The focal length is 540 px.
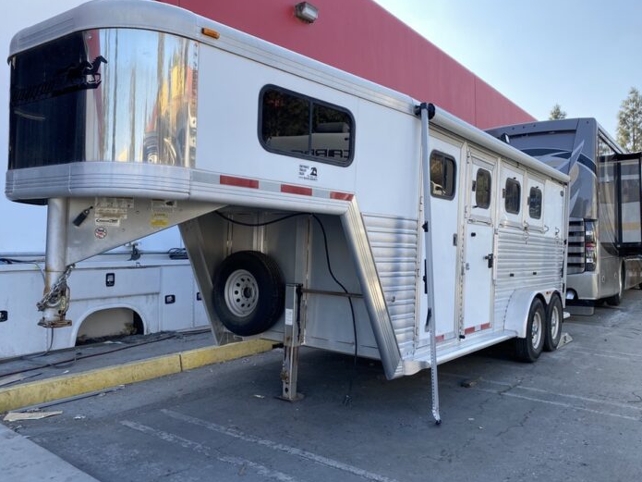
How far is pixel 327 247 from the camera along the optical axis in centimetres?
493

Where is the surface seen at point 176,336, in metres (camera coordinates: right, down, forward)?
(-2.03, 1.34, 7.58)

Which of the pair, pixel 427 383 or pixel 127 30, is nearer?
pixel 127 30

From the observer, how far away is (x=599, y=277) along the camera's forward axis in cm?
1033

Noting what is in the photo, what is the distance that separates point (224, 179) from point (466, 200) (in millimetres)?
3041

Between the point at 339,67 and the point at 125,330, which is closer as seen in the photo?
the point at 125,330

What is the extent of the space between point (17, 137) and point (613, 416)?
18.4ft

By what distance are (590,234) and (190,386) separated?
7914 millimetres

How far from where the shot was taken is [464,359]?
743 centimetres

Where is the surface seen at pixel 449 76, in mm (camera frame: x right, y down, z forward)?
(3865, -4947, 16228)

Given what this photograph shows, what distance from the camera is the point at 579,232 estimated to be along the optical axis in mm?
10169

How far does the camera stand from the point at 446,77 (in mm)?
16056

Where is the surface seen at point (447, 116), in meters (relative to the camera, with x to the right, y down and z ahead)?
(1.20, -1.18, 5.12)

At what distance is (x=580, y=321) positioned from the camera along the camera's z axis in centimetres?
1094

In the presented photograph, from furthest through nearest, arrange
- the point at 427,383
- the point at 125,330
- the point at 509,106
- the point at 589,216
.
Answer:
the point at 509,106 → the point at 589,216 → the point at 125,330 → the point at 427,383

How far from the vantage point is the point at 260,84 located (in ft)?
12.2

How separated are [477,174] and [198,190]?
353 centimetres

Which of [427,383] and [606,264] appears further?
[606,264]

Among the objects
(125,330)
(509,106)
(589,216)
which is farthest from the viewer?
(509,106)

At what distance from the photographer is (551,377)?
6.50 metres

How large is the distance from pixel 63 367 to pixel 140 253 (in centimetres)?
243

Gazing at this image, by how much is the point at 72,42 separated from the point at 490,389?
17.1 ft

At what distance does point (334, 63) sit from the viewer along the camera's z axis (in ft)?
37.0
